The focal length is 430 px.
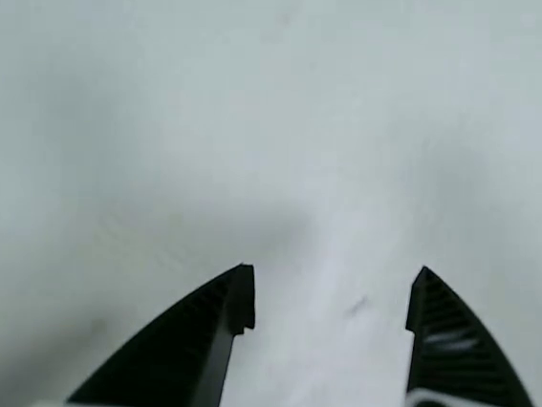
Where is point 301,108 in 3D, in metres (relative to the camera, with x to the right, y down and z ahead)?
(0.016, -0.049, 0.223)

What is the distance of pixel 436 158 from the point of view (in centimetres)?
21.5

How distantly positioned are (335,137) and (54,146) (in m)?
0.13

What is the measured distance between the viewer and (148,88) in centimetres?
22.3

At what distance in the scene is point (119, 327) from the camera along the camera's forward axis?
0.17 m

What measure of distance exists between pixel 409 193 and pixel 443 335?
0.12 m

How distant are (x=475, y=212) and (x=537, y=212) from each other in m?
0.03

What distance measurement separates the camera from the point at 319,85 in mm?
231

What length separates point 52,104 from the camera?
21.5 cm

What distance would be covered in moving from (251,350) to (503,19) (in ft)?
0.81

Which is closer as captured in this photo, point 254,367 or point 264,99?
point 254,367

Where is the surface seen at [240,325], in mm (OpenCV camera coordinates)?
(-9, 36, 126)

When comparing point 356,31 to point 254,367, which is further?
point 356,31

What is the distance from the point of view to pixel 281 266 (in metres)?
0.18

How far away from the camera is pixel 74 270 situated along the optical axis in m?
0.18

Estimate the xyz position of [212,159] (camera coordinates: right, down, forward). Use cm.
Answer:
(-2.8, -2.1, 20.6)

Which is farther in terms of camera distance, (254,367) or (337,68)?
(337,68)

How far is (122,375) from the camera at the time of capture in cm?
8.6

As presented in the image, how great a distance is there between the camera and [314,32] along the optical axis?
0.25 metres

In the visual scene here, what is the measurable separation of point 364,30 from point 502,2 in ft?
0.32

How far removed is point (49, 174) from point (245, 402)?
132 mm
